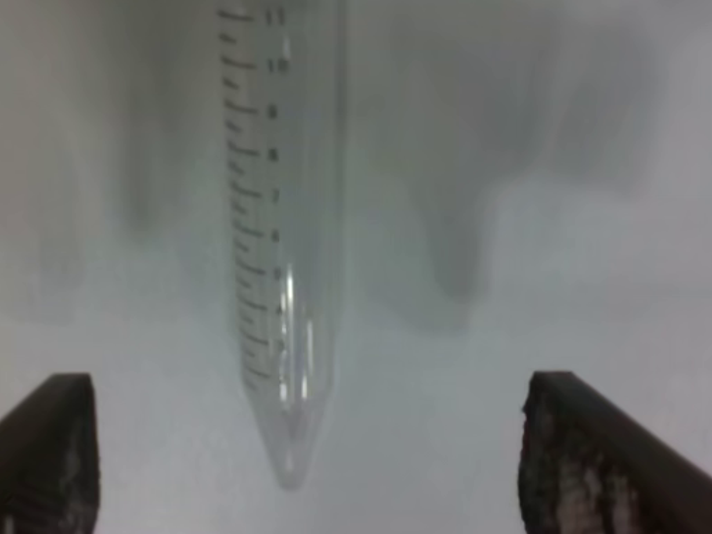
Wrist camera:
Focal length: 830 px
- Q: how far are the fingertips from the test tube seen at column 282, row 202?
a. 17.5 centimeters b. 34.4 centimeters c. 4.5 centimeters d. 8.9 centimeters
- c.
